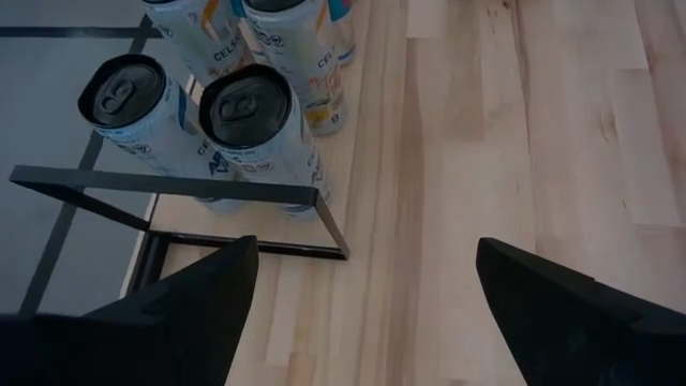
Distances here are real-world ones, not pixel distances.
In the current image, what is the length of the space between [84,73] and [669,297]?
2058mm

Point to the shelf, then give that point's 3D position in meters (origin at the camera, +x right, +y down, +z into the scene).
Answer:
(170, 184), at (-0.102, -0.007, 0.202)

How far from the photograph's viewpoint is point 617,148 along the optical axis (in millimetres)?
367

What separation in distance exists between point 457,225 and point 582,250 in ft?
0.39

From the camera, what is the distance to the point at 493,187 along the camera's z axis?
0.37 m

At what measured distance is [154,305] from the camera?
0.06 metres

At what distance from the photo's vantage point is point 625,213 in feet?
1.12

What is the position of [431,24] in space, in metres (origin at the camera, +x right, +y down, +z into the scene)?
(0.114, -0.229, 0.458)

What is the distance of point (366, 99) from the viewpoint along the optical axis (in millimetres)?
426

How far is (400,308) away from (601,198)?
234mm

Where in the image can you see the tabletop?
[515, 139]

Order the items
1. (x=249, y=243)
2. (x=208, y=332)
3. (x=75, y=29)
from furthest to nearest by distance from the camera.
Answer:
(x=75, y=29) → (x=249, y=243) → (x=208, y=332)

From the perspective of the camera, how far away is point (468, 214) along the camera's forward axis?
1.177 ft

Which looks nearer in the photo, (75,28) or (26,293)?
(26,293)

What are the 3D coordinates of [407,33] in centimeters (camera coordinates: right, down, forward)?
(8.2, -21.5, 45.6)

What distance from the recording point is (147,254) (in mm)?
377

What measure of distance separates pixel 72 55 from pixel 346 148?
191.0 cm

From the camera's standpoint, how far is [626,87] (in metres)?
0.39

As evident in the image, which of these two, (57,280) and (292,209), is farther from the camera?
(57,280)
